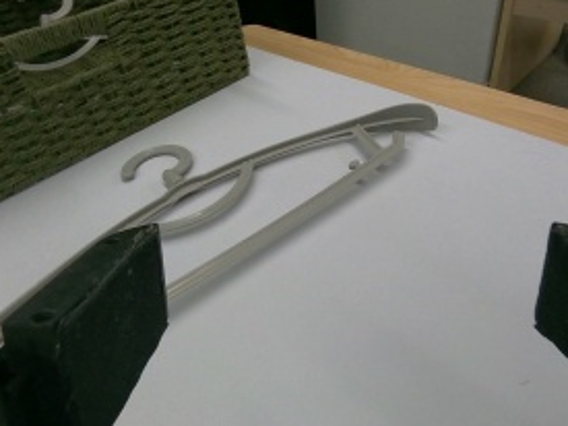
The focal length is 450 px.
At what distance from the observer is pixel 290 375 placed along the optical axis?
249 mm

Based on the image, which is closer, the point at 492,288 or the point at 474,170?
the point at 492,288

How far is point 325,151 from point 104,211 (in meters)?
0.195

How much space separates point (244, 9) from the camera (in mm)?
1549

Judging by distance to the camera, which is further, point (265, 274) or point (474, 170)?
point (474, 170)

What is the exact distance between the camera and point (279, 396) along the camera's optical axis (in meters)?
0.241

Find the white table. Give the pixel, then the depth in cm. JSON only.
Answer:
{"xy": [451, 280], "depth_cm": 28.0}

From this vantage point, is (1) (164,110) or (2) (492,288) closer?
(2) (492,288)

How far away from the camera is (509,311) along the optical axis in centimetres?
25.7

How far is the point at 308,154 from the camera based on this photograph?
402mm

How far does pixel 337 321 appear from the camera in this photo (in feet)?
0.886

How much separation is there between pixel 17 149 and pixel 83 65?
9.4cm

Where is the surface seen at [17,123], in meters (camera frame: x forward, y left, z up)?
(0.396, 0.227, 0.077)

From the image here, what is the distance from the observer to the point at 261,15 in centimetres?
155.4

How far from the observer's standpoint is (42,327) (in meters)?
0.062

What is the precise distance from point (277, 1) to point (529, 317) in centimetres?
148.7

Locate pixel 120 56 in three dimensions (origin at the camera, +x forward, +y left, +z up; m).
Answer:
(0.432, 0.153, 0.147)

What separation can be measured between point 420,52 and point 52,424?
1.655m
